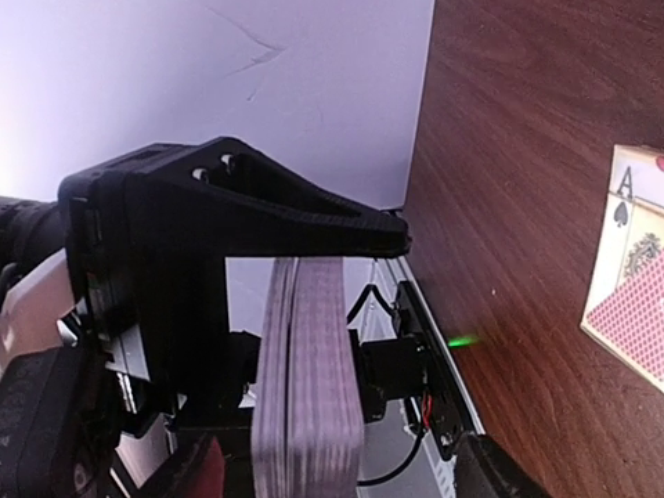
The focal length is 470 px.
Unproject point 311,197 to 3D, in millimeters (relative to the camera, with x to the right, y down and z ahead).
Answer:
(-6, -17, 151)

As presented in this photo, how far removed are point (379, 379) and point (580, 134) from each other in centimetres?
29.2

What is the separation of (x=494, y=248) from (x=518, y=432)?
0.138m

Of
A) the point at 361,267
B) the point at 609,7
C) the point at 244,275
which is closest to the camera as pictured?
the point at 609,7

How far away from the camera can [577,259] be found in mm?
241

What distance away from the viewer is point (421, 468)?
0.486 m

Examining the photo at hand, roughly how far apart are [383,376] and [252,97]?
321mm

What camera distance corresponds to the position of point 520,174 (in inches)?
11.54

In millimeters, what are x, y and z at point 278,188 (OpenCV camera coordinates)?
(-18, -20, 156)

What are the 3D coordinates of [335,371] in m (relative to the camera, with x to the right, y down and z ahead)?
(0.001, 0.022, 0.082)

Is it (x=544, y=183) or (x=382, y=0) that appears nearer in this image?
(x=544, y=183)

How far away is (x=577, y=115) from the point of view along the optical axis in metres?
0.228

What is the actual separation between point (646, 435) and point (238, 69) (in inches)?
18.62

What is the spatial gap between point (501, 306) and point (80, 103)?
46.7cm

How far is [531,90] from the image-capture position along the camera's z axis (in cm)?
26.7

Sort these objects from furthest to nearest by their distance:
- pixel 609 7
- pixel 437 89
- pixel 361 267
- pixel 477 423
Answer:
1. pixel 361 267
2. pixel 437 89
3. pixel 477 423
4. pixel 609 7

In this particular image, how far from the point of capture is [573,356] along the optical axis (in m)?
0.246

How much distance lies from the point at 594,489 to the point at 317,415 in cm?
23.9

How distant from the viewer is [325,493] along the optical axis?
73 millimetres

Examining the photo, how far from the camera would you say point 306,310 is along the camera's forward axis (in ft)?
0.337

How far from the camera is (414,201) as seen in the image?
49.5 cm

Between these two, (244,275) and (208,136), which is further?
(244,275)

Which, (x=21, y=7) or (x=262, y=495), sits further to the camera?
(x=21, y=7)
